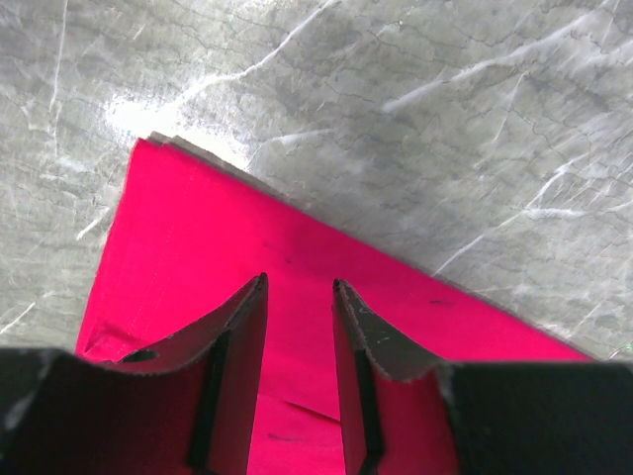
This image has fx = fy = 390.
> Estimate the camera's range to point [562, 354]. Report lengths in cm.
21.9 cm.
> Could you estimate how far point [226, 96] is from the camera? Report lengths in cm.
15.3 cm.
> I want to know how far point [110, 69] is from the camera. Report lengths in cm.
14.7 cm.
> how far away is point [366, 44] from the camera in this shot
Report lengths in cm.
14.5 cm.
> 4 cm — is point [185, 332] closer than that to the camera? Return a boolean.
False
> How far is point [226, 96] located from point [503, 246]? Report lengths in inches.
5.7 in.
